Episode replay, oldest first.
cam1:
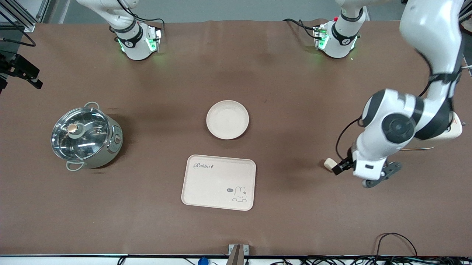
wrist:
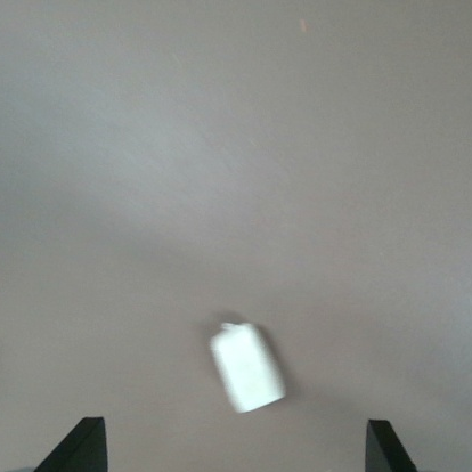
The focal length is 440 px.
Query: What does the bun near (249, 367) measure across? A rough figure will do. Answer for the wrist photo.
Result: 0.05 m.
